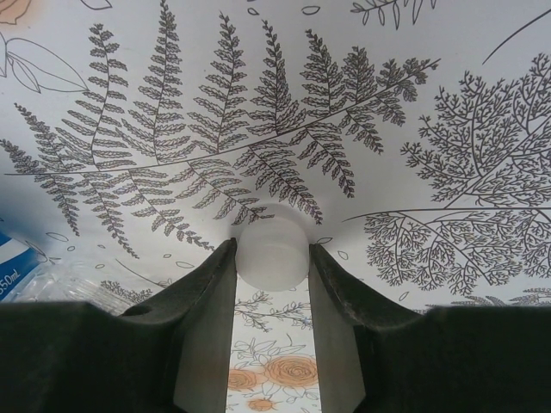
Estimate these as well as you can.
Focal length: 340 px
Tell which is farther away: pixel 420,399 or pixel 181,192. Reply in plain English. Farther: pixel 181,192
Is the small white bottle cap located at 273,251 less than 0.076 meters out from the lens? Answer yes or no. no
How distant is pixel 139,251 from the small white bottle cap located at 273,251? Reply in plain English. They're about 0.066 meters apart.
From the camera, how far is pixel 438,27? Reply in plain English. 0.096 meters, roughly.
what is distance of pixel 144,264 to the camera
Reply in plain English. Depth: 0.163 meters.
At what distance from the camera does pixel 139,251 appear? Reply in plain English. Somewhere near 0.158 meters.
